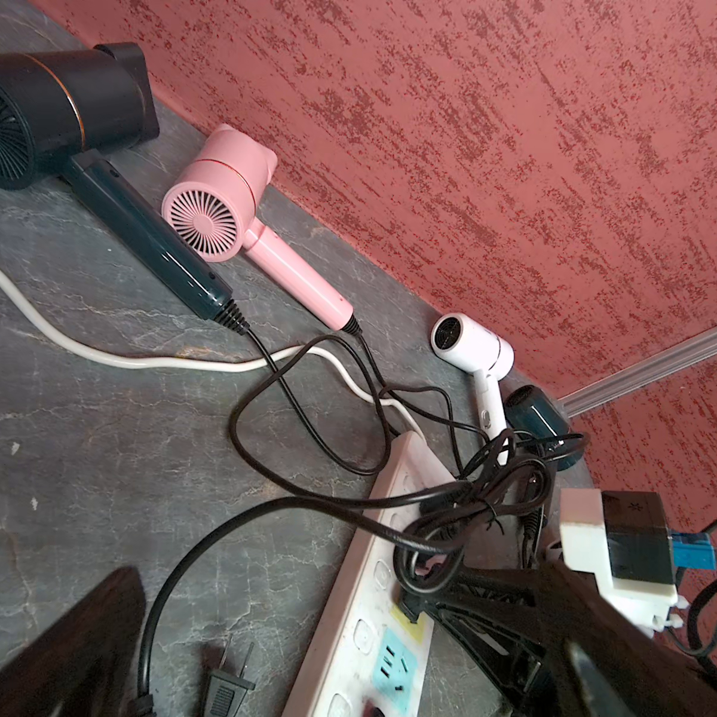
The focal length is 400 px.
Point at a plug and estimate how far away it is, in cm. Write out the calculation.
Pixel: (229, 688)
Endpoints: (208, 676), (254, 684)
Span in pixels = √((254 - 208)² + (684 - 676)²) = 47 px
Physical span ≈ 2.4 cm
Depth = focal length × physical span / span in pixels = 400 × 2.4 / 47 = 20.4 cm
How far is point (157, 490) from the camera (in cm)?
24.6
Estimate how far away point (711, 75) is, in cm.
43.2
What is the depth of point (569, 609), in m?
0.082
